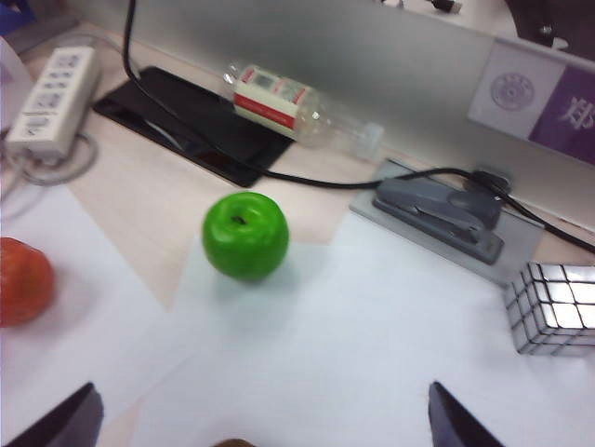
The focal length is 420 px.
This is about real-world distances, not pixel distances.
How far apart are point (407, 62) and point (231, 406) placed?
359 mm

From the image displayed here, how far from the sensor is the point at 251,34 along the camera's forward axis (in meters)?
0.52

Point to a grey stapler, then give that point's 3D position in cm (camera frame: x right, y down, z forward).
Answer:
[437,212], at (13.4, -0.9, 42.1)

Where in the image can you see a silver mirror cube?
(557, 319)

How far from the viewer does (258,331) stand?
0.39m

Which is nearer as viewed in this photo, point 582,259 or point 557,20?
point 582,259

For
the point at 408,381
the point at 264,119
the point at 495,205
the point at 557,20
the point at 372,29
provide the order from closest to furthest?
the point at 408,381, the point at 495,205, the point at 372,29, the point at 264,119, the point at 557,20

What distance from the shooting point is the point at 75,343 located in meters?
0.38

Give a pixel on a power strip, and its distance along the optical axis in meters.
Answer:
(51, 88), 0.532 meters

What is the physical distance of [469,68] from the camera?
1.281 ft

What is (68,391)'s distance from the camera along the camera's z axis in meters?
0.36

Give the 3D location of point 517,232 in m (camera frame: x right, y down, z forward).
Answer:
(0.222, 0.011, 0.440)

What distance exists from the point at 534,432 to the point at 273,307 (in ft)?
0.77

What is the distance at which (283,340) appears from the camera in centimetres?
38.1

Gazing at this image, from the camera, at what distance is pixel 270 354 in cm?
37.4

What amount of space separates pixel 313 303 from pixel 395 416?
0.12m

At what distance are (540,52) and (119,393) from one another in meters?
0.45

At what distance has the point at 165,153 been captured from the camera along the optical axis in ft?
1.71

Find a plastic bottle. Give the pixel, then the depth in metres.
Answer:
[297, 106], 0.481 metres

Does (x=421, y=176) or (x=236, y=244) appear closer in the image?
(x=236, y=244)

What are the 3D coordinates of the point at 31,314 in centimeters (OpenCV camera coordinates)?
(-23.8, 8.1, 37.1)
